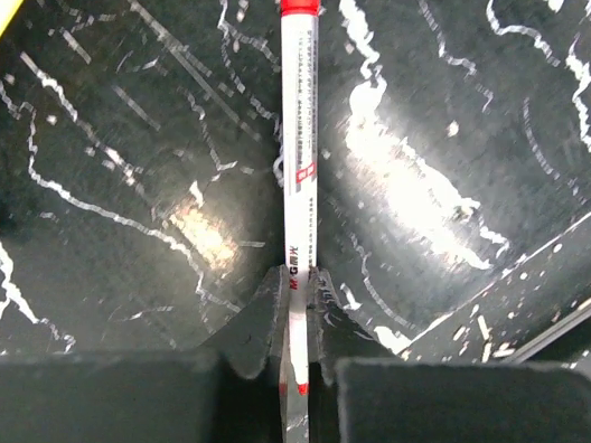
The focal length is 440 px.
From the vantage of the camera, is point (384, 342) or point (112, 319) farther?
point (112, 319)

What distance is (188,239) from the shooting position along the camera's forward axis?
0.493 feet

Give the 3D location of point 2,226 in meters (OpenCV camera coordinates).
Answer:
(-0.100, 0.002, 0.150)

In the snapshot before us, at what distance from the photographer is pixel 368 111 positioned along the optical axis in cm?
13.9

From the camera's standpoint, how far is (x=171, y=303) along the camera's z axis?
15.6cm

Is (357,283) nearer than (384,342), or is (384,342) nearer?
(384,342)

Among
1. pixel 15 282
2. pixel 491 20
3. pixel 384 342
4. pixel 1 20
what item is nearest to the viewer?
pixel 384 342

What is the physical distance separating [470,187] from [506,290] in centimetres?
4.9

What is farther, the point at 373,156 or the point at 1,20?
the point at 373,156

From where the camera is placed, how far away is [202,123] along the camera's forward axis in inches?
5.55

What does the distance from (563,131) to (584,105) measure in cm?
1.0

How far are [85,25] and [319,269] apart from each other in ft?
0.35

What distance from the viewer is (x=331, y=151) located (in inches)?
5.61

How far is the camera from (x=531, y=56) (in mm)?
135

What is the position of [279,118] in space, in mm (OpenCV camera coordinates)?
(-5, -33, 140)

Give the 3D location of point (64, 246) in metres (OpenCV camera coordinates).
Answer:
(-0.080, 0.009, 0.151)

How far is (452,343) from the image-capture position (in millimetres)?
172

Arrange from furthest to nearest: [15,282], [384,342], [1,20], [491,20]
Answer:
[15,282] → [491,20] → [1,20] → [384,342]

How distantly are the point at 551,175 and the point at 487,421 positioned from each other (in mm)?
136

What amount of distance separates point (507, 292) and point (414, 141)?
73 mm

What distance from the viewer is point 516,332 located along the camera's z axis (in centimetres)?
17.0

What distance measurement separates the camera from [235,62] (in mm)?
136

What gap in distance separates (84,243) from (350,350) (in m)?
0.11
